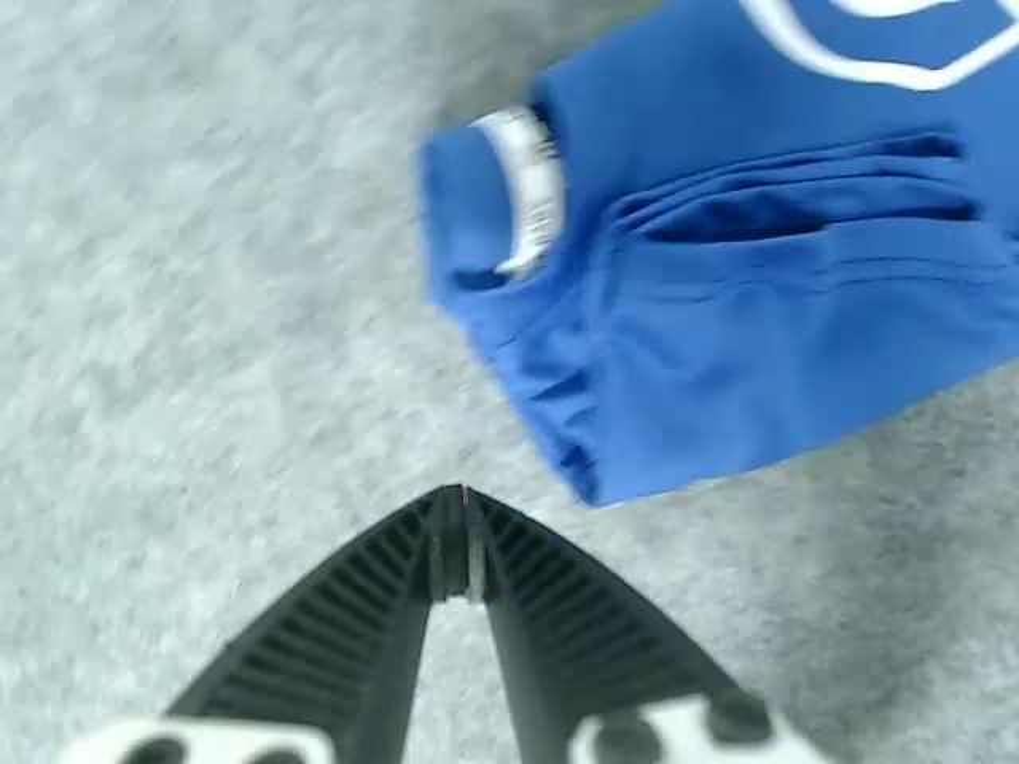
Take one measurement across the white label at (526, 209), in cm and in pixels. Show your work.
Physical size ≈ 4.1 cm
Opposite edges: (510, 109), (536, 264)
Size in the image = √((536 - 510)² + (264 - 109)²) = 157 px
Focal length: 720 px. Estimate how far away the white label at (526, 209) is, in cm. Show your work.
Distance from the camera = focal length × physical size / size in the image = 720 × 4.1 / 157 = 18.8 cm
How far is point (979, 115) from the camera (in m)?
0.187
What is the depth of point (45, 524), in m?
0.243
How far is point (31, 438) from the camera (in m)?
0.234
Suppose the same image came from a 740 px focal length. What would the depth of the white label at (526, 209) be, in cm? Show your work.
Distance from the camera = focal length × physical size / size in the image = 740 × 4.1 / 157 = 19.3 cm
